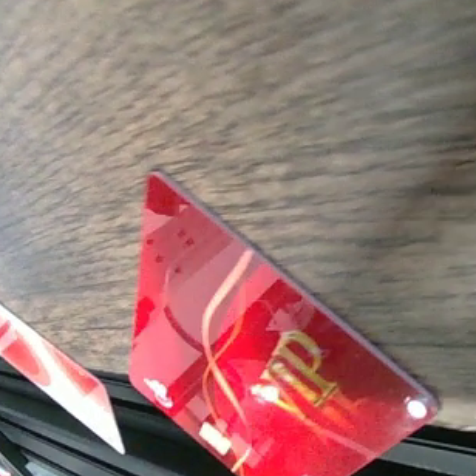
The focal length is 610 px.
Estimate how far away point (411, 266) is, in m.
0.068
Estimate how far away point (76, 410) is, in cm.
21.7
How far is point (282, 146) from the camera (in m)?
0.068
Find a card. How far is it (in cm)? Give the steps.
Location: (269, 380)
Opposite edges: (139, 272), (367, 462)
Size in pixels = √((367 - 139)² + (462 - 272)²) = 297 px
Physical size ≈ 5.4 cm
Depth = focal length · physical size / size in pixels = 610 · 5.4 / 297 = 11.1 cm
